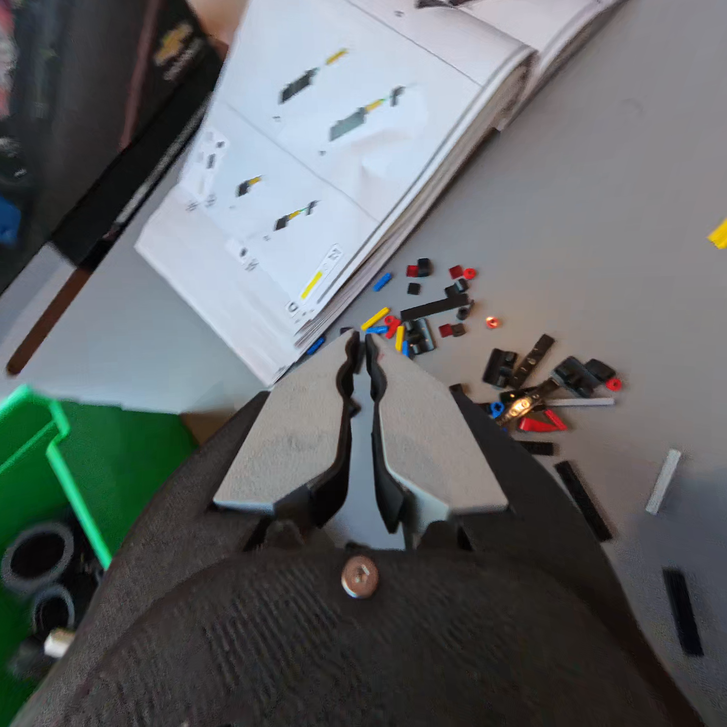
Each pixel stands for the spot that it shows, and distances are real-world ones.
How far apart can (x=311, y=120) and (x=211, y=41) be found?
184 millimetres

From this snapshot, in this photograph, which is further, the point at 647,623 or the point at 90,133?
the point at 90,133

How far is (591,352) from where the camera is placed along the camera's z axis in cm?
19.6

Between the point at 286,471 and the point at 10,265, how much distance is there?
0.406 meters

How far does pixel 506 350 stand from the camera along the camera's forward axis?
0.207 metres

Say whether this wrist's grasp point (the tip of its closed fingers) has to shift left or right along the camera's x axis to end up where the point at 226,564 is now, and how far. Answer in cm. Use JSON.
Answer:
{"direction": "left", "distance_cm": 2.3}

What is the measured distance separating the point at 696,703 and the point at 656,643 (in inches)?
1.23

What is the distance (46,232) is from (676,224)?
0.520 m

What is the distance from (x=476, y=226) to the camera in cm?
22.1

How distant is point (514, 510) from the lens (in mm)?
63

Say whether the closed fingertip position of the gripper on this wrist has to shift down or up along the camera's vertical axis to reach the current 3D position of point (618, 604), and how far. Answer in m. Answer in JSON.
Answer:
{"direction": "down", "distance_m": 0.055}

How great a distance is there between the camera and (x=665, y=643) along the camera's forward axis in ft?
0.558

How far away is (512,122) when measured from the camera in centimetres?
22.5

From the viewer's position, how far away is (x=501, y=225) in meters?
0.218

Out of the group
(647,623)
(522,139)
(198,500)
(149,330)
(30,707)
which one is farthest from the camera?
(149,330)

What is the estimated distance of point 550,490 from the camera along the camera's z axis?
0.068 meters

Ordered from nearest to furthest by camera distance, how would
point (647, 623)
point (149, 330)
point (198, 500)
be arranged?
point (198, 500) < point (647, 623) < point (149, 330)

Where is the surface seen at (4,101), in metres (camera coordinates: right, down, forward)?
(-0.269, -0.196, 0.228)

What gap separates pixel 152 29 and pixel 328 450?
15.44 inches

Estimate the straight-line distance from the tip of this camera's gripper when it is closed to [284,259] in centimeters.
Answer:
11.5

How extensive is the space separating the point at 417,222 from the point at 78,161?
1.039ft

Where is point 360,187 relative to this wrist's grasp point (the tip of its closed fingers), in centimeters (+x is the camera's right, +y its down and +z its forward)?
(-0.2, -10.3, 5.3)

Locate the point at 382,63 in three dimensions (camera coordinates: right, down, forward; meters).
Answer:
(0.012, -0.190, 0.194)

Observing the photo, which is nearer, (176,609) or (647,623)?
(176,609)

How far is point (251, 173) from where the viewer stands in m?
0.243

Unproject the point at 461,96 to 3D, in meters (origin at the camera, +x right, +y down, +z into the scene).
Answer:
(0.058, -0.158, 0.181)
